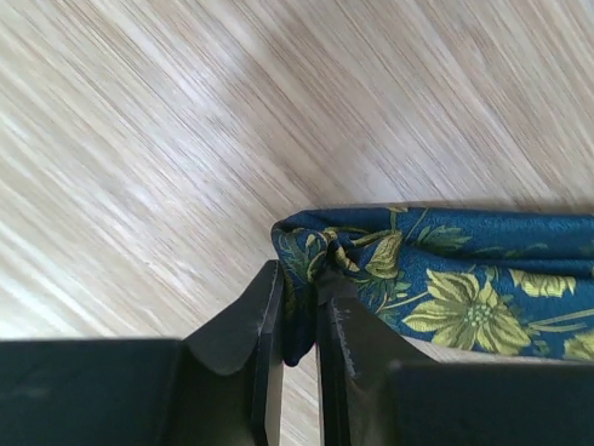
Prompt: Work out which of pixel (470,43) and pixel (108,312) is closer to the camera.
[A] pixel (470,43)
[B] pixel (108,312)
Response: [A]

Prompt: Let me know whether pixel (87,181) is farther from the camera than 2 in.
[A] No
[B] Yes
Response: [B]

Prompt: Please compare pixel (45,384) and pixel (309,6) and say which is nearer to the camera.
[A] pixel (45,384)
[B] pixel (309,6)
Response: [A]

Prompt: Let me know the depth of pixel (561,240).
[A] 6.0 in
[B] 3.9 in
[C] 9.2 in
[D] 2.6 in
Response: [A]

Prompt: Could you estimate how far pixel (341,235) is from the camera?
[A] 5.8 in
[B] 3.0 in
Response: [A]

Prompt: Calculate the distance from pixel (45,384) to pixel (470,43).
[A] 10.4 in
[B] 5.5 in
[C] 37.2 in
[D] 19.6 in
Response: [B]

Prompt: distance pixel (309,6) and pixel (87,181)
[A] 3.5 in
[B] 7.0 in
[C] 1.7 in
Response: [A]

